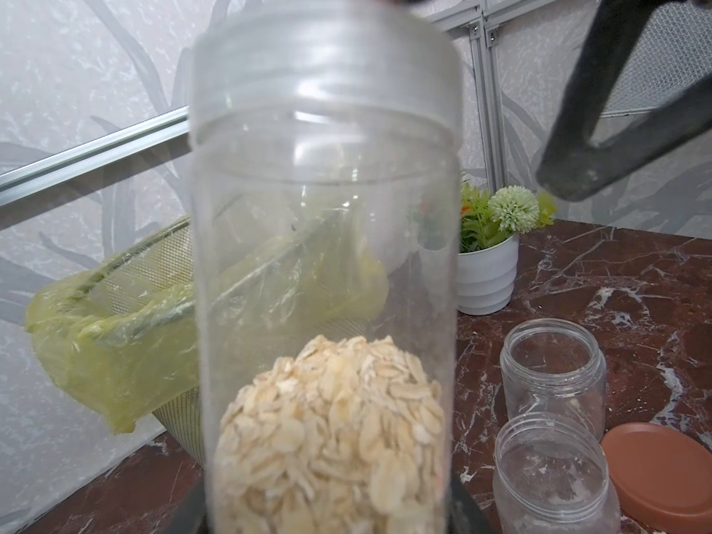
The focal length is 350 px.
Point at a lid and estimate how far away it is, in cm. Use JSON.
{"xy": [669, 479], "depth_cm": 28.1}
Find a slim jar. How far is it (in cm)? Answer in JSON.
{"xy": [546, 392], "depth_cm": 29.4}
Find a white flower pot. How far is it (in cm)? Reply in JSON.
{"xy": [488, 267], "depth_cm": 48.0}
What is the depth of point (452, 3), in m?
0.65
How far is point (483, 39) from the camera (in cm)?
67.9
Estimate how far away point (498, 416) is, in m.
0.39
